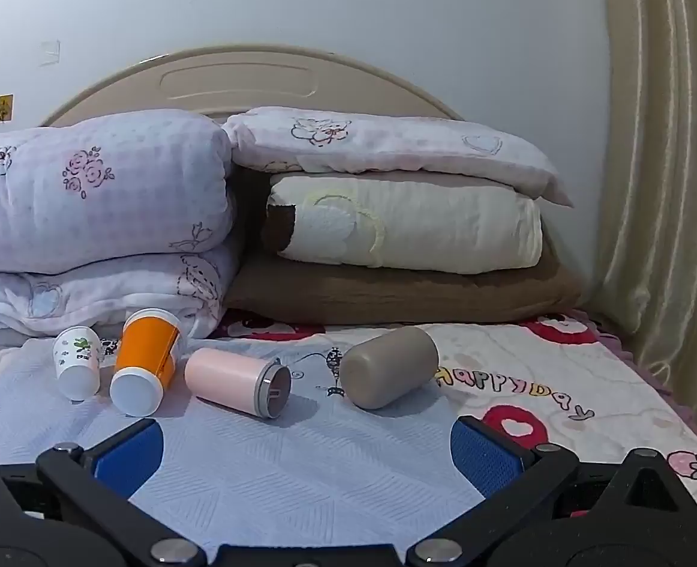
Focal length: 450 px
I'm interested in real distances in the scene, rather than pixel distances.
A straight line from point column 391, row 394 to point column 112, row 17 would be 1254 mm long.
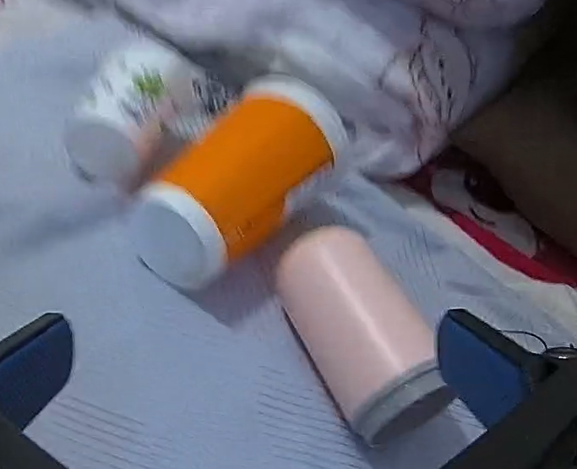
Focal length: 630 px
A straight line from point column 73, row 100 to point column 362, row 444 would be 315 mm long.
